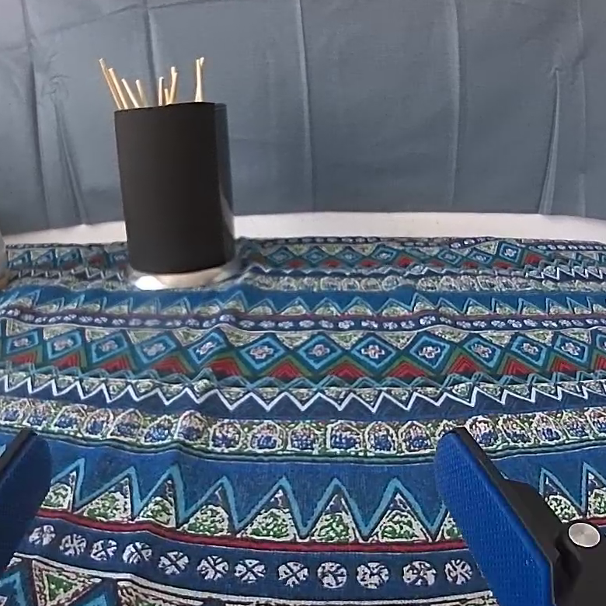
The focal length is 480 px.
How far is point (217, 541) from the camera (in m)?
0.17
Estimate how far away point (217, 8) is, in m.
0.55
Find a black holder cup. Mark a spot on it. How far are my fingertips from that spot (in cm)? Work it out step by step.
Where the fingertips would meet: at (241, 431), depth ≈ 12.9 cm
Black holder cup: at (170, 149), depth ≈ 39.3 cm
Ahead = object depth - fingertip depth = 39.3 - 12.9 = 26.4 cm
Right of the fingertips ≈ -5.8 cm
Down from the fingertips ≈ -16.6 cm
Total distance = √(ahead² + right² + down²) = √(26.4² + (-5.8)² + (-16.6)²) = 31.7 cm
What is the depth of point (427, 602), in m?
0.13
